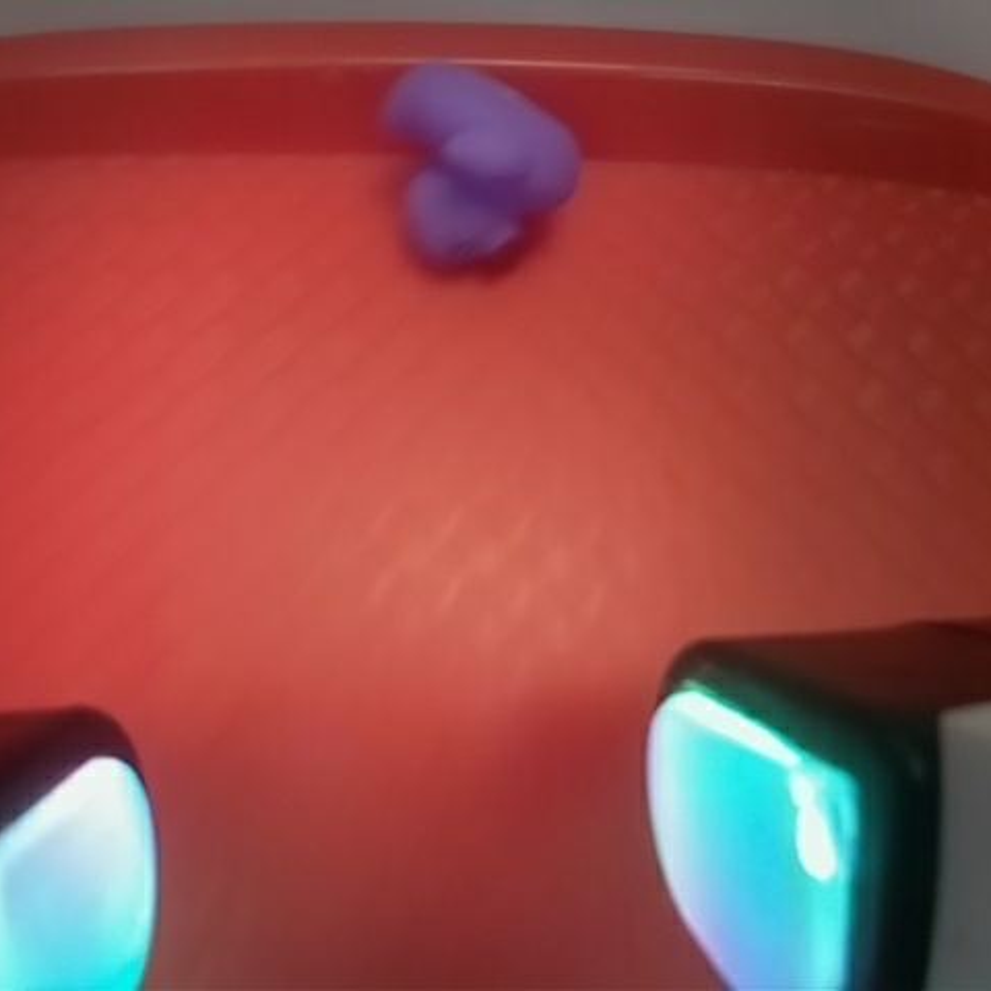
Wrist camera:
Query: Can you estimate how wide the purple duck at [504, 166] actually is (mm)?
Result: 26 millimetres
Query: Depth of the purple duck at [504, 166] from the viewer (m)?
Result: 0.107 metres
